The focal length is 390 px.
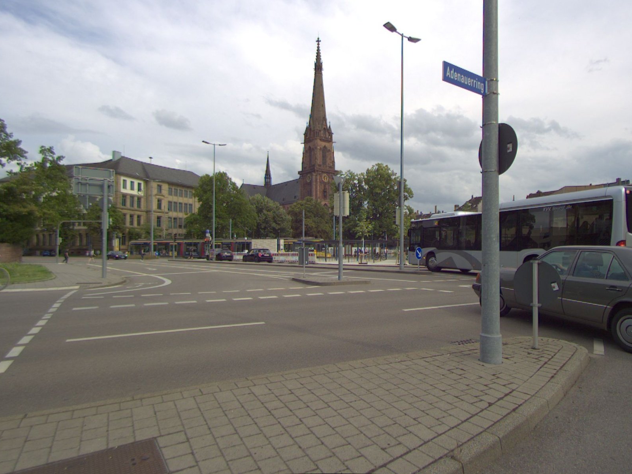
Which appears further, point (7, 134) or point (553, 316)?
point (7, 134)

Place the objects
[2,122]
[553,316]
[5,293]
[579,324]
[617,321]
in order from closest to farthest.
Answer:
1. [617,321]
2. [579,324]
3. [553,316]
4. [5,293]
5. [2,122]

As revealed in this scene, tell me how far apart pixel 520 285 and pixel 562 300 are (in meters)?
1.68

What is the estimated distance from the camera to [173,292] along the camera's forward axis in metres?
11.0

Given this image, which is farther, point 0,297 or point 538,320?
point 0,297

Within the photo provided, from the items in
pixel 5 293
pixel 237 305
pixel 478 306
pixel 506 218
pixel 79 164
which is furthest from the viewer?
pixel 79 164

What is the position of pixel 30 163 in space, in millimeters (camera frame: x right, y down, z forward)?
(-37389, -9231, 52922)

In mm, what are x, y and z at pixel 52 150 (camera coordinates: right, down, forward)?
(-37148, -11717, 56951)

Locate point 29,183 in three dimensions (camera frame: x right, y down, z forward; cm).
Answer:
(-3574, -636, 5034)

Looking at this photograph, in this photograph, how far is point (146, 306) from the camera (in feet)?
27.9

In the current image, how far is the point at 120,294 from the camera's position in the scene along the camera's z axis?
33.9ft

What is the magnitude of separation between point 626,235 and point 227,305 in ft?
37.9

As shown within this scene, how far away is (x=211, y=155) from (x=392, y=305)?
123ft

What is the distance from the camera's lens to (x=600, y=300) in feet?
18.3

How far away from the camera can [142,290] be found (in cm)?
1150

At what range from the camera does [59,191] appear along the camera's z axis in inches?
2166

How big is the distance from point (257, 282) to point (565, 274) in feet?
33.9

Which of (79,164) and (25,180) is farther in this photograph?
(25,180)

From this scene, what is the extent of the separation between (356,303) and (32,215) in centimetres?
5649

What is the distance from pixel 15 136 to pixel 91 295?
58265mm

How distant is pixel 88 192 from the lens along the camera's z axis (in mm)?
19503

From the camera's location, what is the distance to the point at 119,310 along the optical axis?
26.6ft

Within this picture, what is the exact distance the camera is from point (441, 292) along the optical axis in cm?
1065
